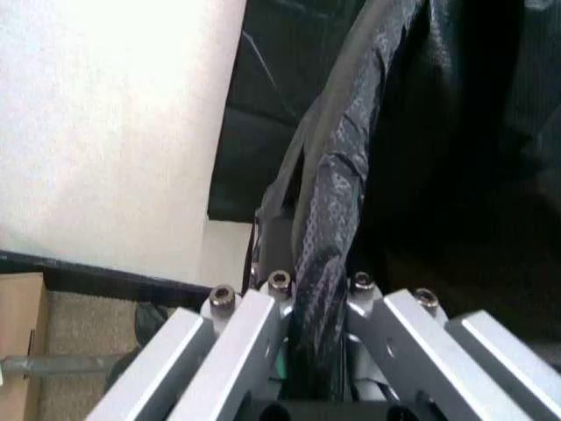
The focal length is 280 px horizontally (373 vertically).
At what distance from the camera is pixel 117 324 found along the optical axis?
450 millimetres

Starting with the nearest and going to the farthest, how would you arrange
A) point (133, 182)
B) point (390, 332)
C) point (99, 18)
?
point (390, 332), point (99, 18), point (133, 182)

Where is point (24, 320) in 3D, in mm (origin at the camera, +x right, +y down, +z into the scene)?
(-329, 105, 363)

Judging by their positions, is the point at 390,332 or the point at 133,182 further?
the point at 133,182

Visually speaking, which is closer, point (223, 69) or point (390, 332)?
point (390, 332)

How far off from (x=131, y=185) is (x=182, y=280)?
156 millimetres

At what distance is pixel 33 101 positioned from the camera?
0.306 meters

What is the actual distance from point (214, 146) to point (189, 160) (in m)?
0.037

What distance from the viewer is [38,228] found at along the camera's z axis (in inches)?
15.39

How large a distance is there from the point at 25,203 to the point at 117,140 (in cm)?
14.5

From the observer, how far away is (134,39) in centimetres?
29.2

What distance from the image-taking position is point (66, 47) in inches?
11.24

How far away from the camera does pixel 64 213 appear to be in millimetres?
386

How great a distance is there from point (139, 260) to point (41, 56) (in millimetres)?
240

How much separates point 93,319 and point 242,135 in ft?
1.104

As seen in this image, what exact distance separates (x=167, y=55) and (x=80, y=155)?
0.153m

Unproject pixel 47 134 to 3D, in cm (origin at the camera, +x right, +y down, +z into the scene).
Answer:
(-27.1, -6.8, 32.8)

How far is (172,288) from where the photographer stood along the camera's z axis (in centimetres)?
47.7

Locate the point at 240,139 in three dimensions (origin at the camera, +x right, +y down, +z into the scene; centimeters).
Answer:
(-4.6, -6.5, 33.8)

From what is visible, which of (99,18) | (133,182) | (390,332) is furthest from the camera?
(133,182)

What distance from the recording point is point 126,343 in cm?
43.6

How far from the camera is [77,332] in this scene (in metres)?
0.427

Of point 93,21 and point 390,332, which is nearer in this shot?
point 390,332
